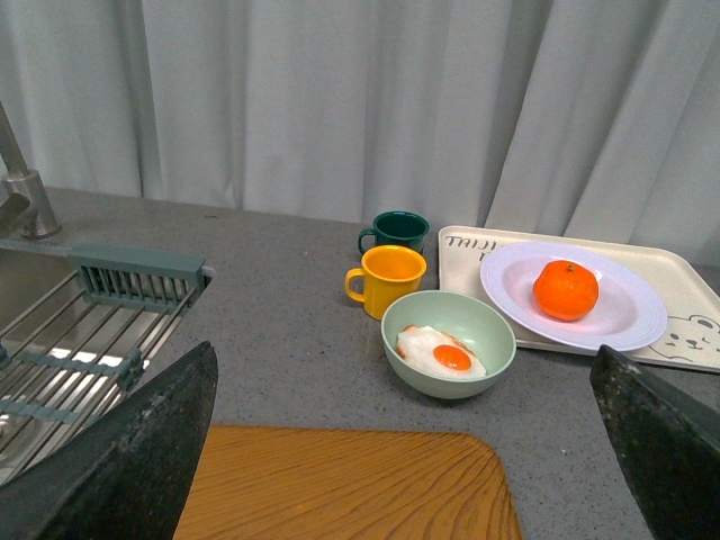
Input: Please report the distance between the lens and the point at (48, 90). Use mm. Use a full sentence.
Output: The estimated depth of the point at (48, 90) from the camera is 708 mm.
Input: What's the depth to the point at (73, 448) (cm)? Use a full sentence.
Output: In this image, the depth of the point at (73, 448) is roughly 6.6 cm.
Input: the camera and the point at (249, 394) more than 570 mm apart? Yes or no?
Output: no
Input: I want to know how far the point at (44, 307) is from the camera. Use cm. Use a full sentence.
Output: Measured from the camera, the point at (44, 307) is 63.1 cm away.
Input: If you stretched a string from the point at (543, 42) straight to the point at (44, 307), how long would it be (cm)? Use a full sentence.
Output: The point at (543, 42) and the point at (44, 307) sit about 76.4 cm from each other.
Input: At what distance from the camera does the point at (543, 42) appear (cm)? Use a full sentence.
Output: The range from the camera to the point at (543, 42) is 56.4 cm.
